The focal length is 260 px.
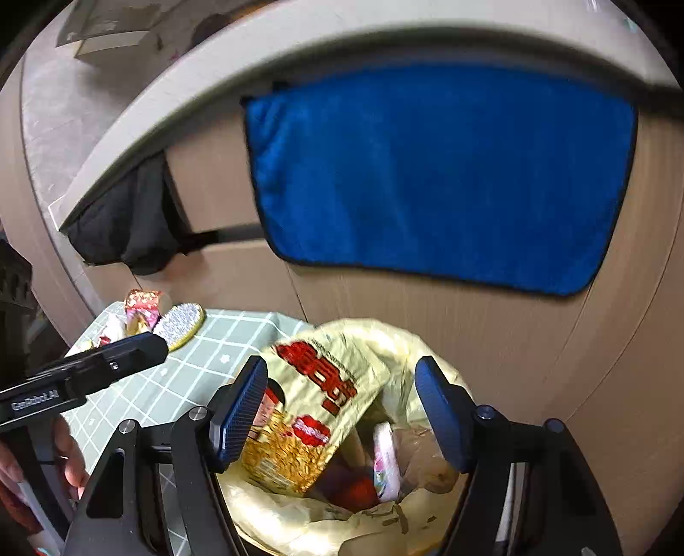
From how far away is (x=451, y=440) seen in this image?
6.4cm

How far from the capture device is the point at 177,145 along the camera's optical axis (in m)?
0.25

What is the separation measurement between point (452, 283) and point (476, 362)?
0.13 metres

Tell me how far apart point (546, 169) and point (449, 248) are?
120 mm

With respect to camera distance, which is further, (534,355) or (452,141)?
(534,355)

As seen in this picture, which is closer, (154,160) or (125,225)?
(154,160)

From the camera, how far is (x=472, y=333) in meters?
0.28

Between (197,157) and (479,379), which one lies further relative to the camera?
(479,379)

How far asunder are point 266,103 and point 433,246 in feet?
0.67

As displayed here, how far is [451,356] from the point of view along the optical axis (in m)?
0.31

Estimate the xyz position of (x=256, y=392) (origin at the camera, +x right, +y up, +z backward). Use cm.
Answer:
(-3.4, -4.5, -9.3)

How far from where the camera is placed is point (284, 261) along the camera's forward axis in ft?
1.00

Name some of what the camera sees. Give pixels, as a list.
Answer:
- yellow-lined bin (385, 527)

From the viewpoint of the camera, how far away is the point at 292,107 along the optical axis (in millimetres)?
192

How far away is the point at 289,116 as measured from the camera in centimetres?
19.8

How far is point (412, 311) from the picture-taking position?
0.29 meters

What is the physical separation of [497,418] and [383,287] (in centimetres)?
22.4

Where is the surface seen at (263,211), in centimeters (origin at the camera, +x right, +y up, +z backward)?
(-8.0, 6.8, -25.6)
